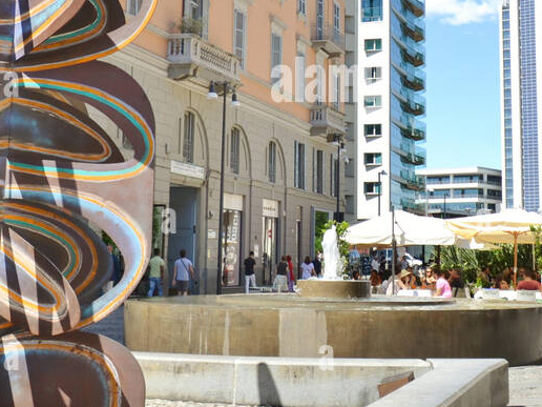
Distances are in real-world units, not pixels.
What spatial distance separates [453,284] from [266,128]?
1955 centimetres

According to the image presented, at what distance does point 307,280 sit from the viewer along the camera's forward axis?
634 inches

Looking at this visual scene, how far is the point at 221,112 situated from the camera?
118 ft

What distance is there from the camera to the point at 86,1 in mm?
8536

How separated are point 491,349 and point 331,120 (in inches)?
1357

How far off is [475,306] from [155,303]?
4769 mm

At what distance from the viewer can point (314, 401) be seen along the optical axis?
10152 mm

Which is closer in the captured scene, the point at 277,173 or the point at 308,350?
the point at 308,350

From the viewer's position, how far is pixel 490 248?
2872 cm

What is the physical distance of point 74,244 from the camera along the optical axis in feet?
27.5

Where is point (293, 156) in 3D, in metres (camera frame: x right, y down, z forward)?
(1.07, -2.21, 43.88)

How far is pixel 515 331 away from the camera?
44.5 feet

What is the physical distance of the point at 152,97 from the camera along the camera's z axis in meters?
30.6

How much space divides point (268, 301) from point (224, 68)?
20966mm

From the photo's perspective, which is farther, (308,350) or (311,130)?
(311,130)

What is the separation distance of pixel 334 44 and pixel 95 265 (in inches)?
1621

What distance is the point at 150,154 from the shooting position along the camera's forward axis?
8.31 metres

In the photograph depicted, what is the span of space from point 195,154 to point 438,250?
9964 millimetres

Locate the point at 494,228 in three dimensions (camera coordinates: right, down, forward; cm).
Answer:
(547, 61, 2304)

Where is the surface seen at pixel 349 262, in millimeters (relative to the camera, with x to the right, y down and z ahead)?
(3476, 2563, 41978)

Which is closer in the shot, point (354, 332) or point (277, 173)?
point (354, 332)

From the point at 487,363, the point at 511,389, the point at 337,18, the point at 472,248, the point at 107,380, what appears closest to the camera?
the point at 107,380

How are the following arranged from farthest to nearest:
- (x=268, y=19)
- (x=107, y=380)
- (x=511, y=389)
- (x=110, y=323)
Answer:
(x=268, y=19) → (x=110, y=323) → (x=511, y=389) → (x=107, y=380)
